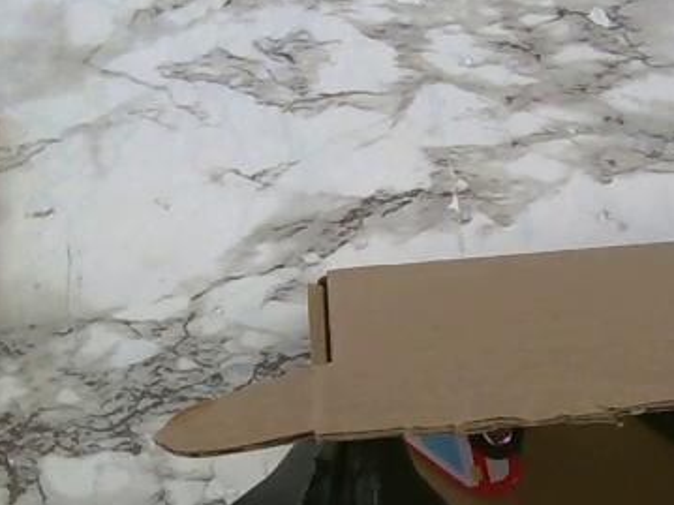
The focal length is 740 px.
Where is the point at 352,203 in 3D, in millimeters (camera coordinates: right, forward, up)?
(6, 291, 18)

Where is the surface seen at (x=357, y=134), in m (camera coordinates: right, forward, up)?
(0.009, 0.306, 0.047)

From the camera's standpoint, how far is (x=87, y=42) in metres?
0.332

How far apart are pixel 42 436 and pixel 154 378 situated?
4.2cm

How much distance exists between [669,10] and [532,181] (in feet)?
0.376

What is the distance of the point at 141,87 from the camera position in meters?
0.320

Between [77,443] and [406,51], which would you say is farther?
[406,51]

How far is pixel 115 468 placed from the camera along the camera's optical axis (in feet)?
0.809

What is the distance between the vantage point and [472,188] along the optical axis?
0.960 feet

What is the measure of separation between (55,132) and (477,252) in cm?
17.6

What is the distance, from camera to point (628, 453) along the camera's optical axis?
23.9cm

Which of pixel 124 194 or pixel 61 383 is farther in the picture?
pixel 124 194

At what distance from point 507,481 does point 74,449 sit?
14.6 centimetres

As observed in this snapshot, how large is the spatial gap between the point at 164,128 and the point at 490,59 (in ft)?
0.460

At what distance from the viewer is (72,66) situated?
1.070 feet

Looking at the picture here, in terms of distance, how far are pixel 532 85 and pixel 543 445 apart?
0.155m

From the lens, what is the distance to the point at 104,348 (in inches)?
10.50

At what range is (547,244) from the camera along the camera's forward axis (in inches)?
11.02

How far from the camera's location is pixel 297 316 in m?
0.270

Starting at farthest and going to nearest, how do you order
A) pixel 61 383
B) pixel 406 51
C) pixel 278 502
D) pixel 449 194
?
pixel 406 51, pixel 449 194, pixel 61 383, pixel 278 502

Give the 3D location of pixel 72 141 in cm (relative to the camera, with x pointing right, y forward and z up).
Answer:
(-10.5, 30.8, 4.3)

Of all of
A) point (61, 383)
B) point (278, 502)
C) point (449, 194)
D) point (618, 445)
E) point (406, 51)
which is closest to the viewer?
point (278, 502)

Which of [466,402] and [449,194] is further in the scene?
[449,194]
